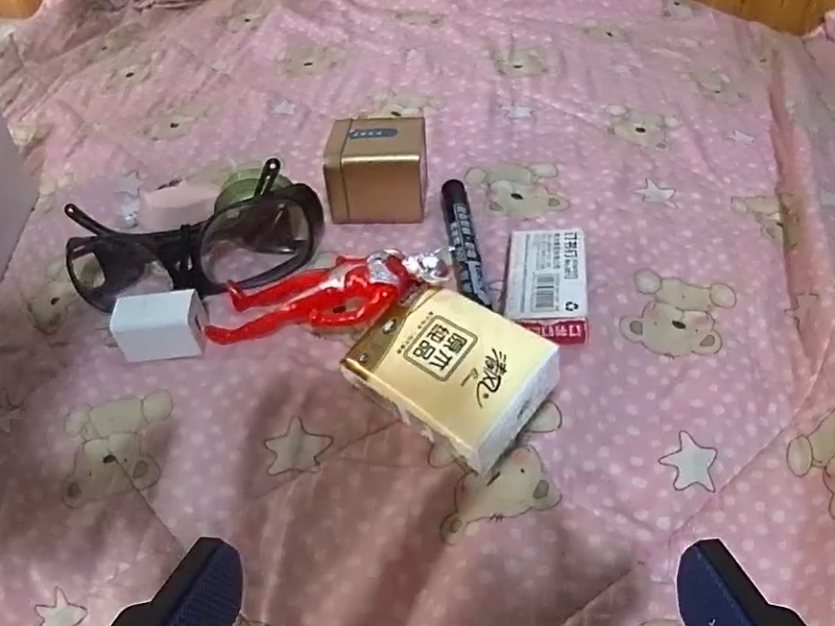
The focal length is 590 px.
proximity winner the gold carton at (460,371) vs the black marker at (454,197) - The gold carton.
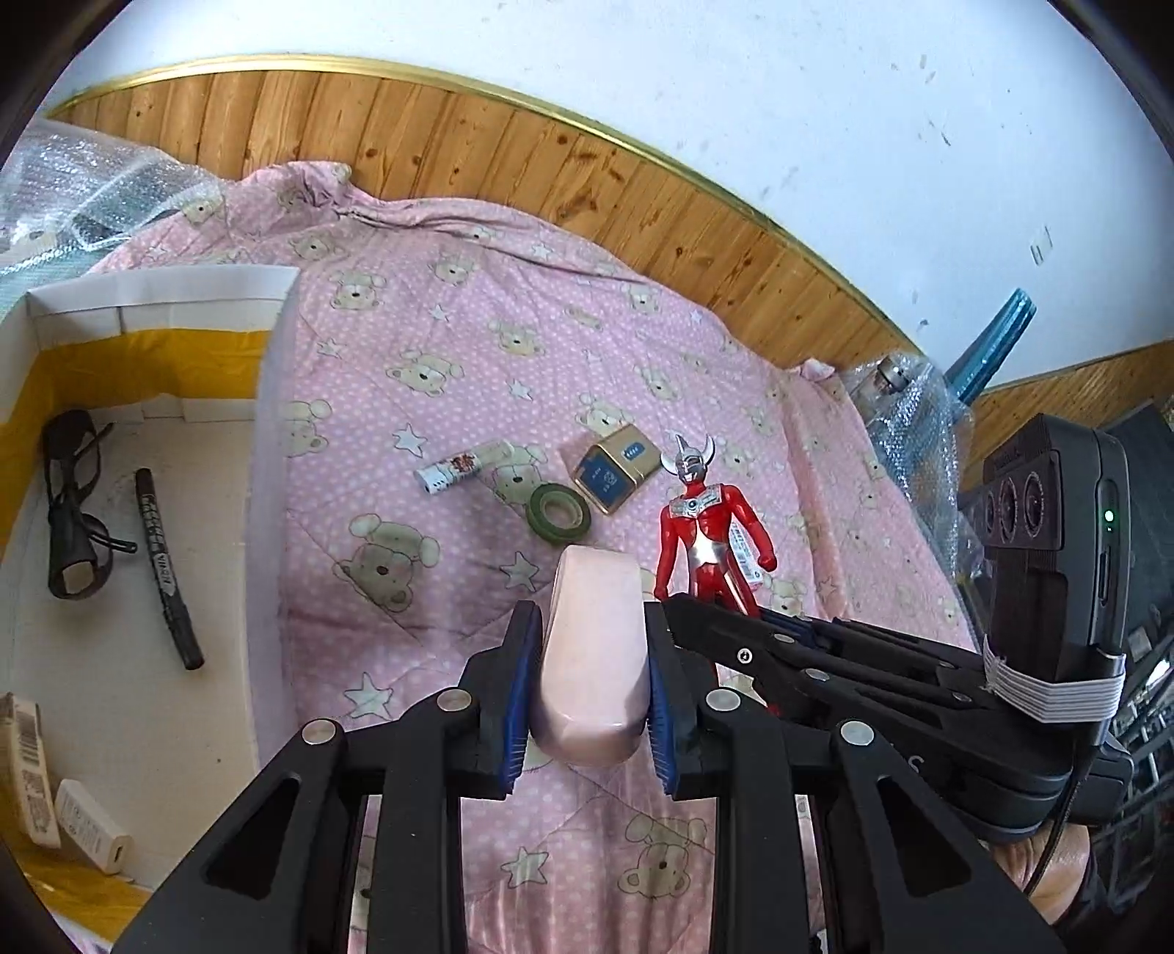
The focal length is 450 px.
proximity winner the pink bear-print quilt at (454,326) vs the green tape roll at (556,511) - The green tape roll.
